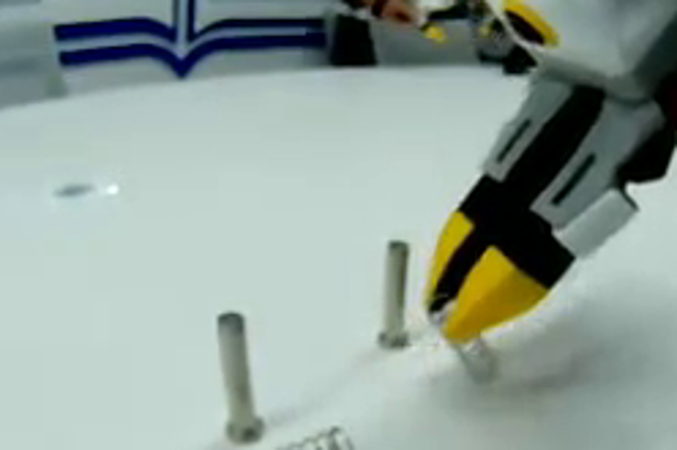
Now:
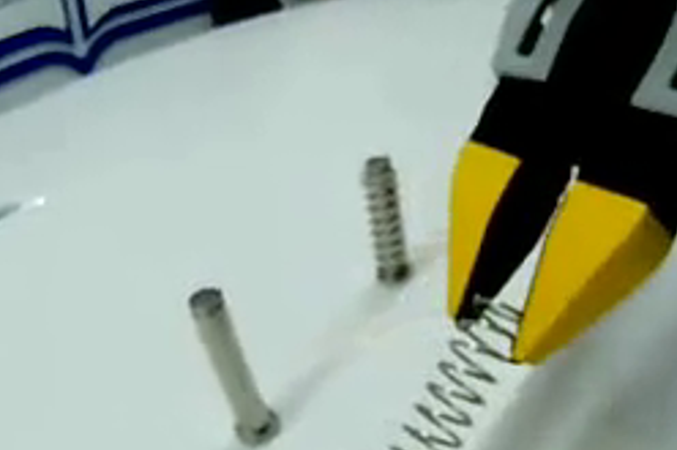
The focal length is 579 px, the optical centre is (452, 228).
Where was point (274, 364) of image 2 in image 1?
[273, 386]
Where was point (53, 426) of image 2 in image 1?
[79, 382]
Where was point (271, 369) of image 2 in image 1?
[270, 389]
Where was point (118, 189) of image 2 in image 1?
[184, 202]
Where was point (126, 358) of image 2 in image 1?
[155, 347]
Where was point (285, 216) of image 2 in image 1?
[320, 268]
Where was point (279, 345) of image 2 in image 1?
[283, 372]
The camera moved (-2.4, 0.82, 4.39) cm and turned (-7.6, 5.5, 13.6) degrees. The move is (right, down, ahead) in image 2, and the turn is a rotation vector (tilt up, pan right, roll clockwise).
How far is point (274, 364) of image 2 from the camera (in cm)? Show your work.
Match in image 1: (273, 386)
Lens distortion: too large to triangulate
Depth by eye ≈ 22.3 cm
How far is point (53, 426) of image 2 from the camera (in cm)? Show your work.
Match in image 1: (79, 382)
Lens distortion: too large to triangulate
Depth by eye ≈ 18.8 cm
